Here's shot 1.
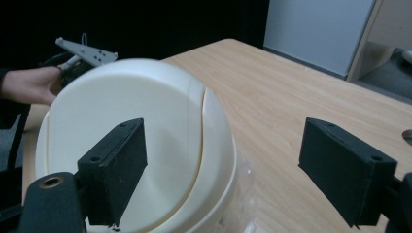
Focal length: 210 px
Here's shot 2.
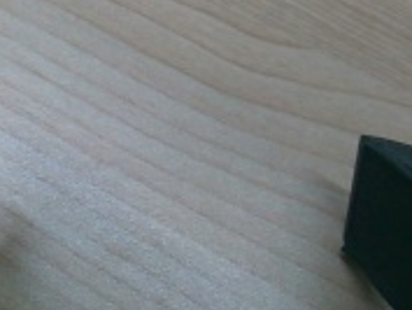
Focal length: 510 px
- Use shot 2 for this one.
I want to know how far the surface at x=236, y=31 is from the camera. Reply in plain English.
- Roughly 13 centimeters.
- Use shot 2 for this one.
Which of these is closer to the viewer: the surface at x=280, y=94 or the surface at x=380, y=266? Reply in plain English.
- The surface at x=380, y=266 is nearer the lens.
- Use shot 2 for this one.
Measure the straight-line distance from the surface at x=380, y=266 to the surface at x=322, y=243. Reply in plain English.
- They're about 3 centimeters apart.
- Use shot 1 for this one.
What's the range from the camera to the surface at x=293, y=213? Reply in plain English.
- About 25 centimeters from the camera.
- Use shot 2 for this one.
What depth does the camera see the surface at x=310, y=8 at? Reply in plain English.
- Around 14 centimeters.
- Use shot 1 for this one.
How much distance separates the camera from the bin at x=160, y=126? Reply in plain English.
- Its depth is about 12 centimeters.
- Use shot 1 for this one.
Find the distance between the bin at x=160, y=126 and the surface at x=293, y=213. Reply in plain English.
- Close to 21 centimeters.
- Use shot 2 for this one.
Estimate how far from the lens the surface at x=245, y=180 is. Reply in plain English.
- Around 12 centimeters.
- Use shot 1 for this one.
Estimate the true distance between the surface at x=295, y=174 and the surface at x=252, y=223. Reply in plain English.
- It comes to 12 centimeters.
